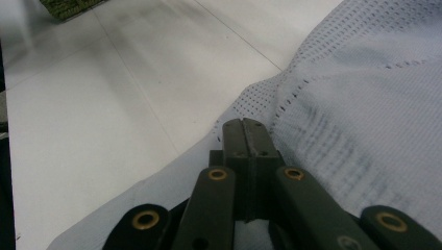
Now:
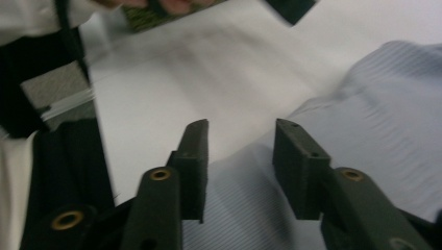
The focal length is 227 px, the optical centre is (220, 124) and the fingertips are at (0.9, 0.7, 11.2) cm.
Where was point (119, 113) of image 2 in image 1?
[33, 124]
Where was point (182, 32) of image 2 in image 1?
[115, 14]
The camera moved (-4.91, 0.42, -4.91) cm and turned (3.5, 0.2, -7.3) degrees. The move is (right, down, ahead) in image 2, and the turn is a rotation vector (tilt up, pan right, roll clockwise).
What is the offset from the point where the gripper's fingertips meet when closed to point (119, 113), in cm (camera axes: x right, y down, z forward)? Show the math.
In image 1: (33, 124)
Lens distortion: small
Corrected for the turn = (33, 124) rotated by (-3.5, -0.2, 7.3) degrees = (33, 114)
Parallax in x = 33 − 119 = -86 px
Pixels from centre = 33 − 220 = -187 px
Depth = (focal length × move right − pixels from centre × move ahead) / parallax = (227 × (-4.91) − (-187) × (-4.91)) / (-86) = (-1114.57 − 918.17) / (-86) = -2032.74 / (-86) = 23.6 cm
Right of the camera = (x − centre x) × depth / focal length = (119 − 220) × 23.6 / 227 = -10.5 cm
Down from the camera = (y − centre y) × depth / focal length = (113 − 124) × 23.6 / 227 = -1.1 cm
Offset = (right, down, depth) − fingertips = (-10.5, -1.1, 23.6) − (0.9, 0.7, 11.2) = (-11.4, -1.8, 12.4) cm
Would closing now pinch that exact spot? no
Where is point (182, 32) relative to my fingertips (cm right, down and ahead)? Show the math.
In image 1: (115, 14)
Lens distortion: small
Corrected for the turn = (115, 14) rotated by (-3.5, -0.2, 7.3) degrees = (131, 18)
Parallax in x = 131 − 182 = -51 px
Pixels from centre = 131 − 220 = -89 px
Depth = (focal length × move right − pixels from centre × move ahead) / parallax = (227 × (-4.91) − (-89) × (-4.91)) / (-51) = (-1114.57 − 436.99) / (-51) = -1551.56 / (-51) = 30.4 cm
Right of the camera = (x − centre x) × depth / focal length = (182 − 220) × 30.4 / 227 = -5.1 cm
Down from the camera = (y − centre y) × depth / focal length = (32 − 124) × 30.4 / 227 = -12.3 cm
Offset = (right, down, depth) − fingertips = (-5.1, -12.3, 30.4) − (0.9, 0.7, 11.2) = (-6.0, -13.0, 19.2) cm
Would closing now pinch that exact spot? no
